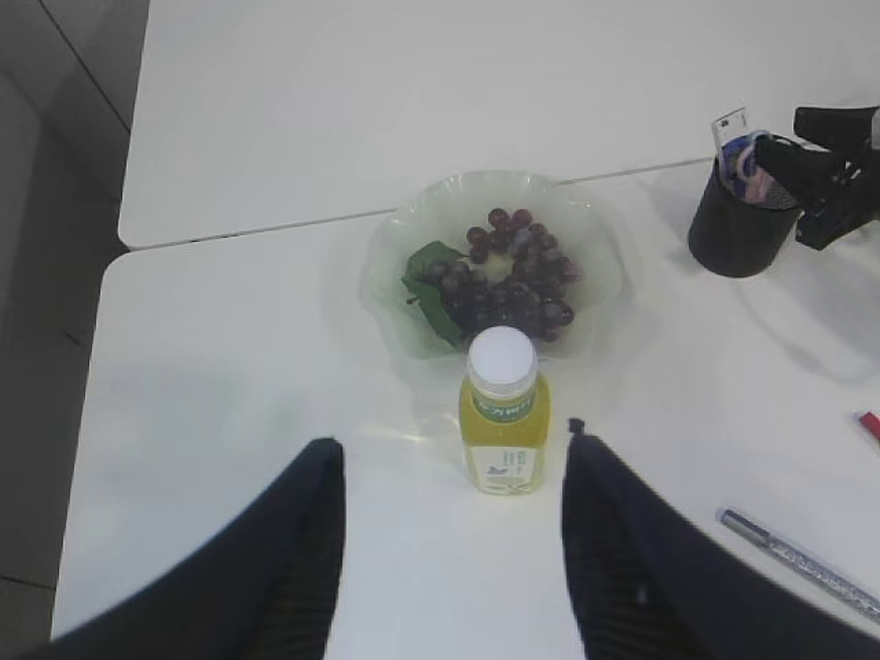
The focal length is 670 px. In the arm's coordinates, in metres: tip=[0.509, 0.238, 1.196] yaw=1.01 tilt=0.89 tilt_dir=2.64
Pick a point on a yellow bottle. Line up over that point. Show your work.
Yellow bottle: pixel (503, 426)
Going straight down, the gripper lands at: (489, 651)
Offset right in the image ≈ 0.015 m
Offset up in the image ≈ 0.118 m
Image right, in the arm's axes = (cos(yaw), sin(yaw)) = (cos(1.01), sin(1.01)) = (0.532, 0.847)
Image up, in the arm's axes = (-sin(yaw), cos(yaw)) = (-0.847, 0.532)
Move = offset right × image right + offset up × image up = 0.015 × (0.532, 0.847) + 0.118 × (-0.847, 0.532) = (-0.092, 0.075) m
Goal = tip + move = (0.509, 0.238) + (-0.092, 0.075) = (0.417, 0.313) m
Distance to move = √((-0.092)² + 0.075²) = 0.119 m
Already lined up (within 0.02 m)? 0.119 ≥ 0.02, so no
